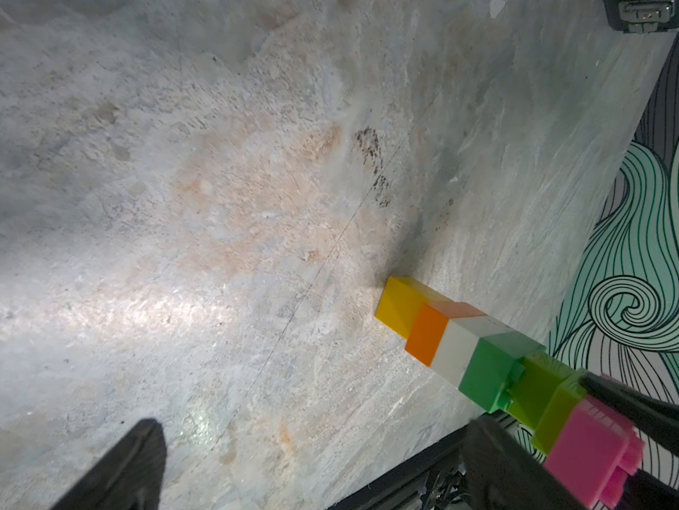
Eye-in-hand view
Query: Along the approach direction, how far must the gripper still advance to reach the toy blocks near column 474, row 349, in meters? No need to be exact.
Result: 0.09
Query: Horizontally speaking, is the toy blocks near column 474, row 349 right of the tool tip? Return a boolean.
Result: true
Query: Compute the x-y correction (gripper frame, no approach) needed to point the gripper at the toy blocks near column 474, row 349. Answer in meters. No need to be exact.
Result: right 0.09, then down 0.06
